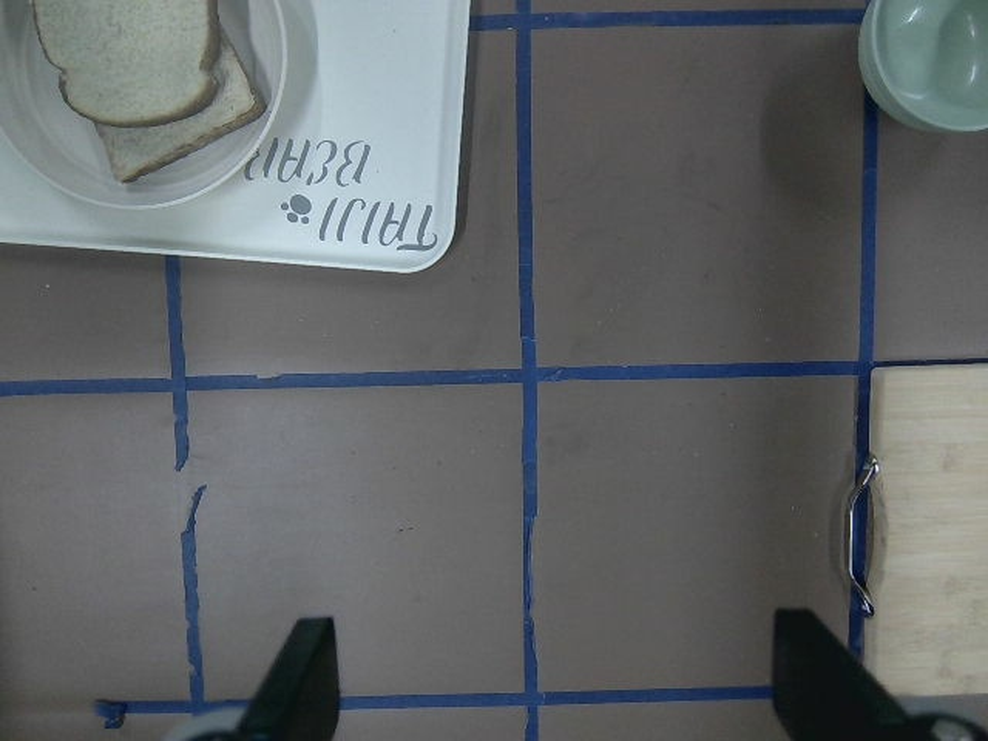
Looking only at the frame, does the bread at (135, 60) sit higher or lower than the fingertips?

Higher.

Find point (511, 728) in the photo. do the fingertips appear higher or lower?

Higher.

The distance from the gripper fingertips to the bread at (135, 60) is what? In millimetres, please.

440 mm.

